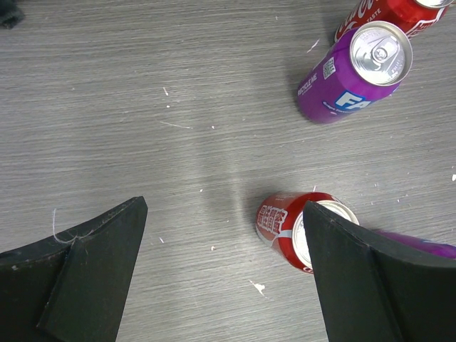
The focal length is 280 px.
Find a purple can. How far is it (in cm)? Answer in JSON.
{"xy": [365, 67], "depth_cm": 21.9}
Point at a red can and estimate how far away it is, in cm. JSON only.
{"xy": [279, 224], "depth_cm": 22.0}
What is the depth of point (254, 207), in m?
0.317
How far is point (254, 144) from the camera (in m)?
0.321
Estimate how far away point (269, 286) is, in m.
0.313
